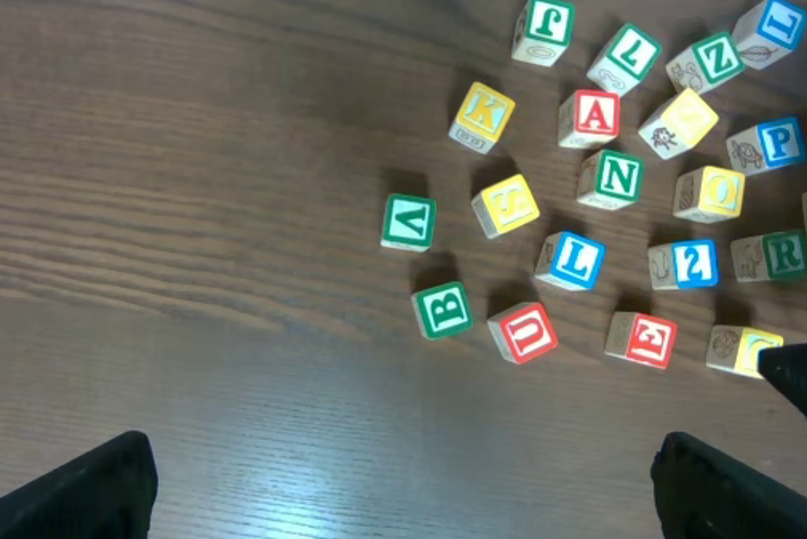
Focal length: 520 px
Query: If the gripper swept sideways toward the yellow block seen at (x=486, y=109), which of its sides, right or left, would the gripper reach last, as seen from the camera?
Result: right
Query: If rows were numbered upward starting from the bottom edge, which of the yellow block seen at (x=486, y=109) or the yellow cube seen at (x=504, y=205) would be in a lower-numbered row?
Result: the yellow cube
